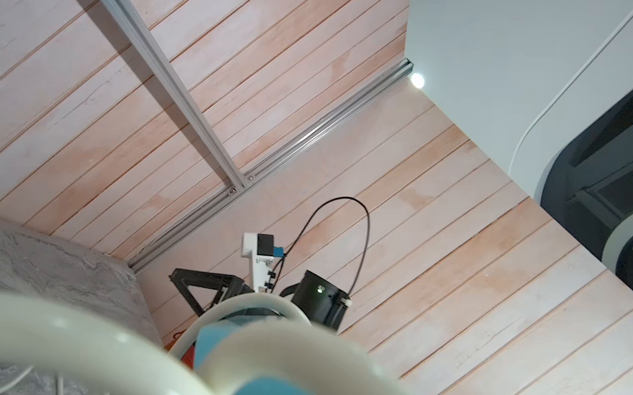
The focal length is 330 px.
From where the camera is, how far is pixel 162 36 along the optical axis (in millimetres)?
504

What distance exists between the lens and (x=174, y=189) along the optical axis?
778 millimetres

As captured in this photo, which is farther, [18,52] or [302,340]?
[18,52]

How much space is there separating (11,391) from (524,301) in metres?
0.94

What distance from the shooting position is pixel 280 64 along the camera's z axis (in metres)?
0.72

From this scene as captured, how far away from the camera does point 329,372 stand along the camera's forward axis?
0.190 ft

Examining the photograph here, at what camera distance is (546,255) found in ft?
2.76

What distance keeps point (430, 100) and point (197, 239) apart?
73.5cm

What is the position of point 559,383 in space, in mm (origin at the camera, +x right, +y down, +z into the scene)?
(477, 353, 750)

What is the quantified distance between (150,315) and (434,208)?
2.470 feet

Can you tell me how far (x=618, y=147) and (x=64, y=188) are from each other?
2.96m

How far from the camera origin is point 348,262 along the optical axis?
2.835 ft

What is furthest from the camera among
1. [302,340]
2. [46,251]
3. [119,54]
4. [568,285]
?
[568,285]

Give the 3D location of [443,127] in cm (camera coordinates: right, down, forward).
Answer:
(32.3, -17.0, 95.6)

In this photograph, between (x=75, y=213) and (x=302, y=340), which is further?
(x=75, y=213)

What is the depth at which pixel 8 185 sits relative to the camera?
479mm

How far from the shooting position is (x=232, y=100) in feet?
2.30

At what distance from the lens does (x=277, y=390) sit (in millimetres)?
64

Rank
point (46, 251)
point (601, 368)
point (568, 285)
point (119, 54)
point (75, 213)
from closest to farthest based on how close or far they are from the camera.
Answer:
point (119, 54) → point (46, 251) → point (75, 213) → point (601, 368) → point (568, 285)

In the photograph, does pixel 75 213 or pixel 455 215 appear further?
pixel 455 215

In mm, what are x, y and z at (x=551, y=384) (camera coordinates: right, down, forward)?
(463, 356, 750)

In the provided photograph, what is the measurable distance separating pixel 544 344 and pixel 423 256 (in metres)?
0.28

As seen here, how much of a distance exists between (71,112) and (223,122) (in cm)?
31.2
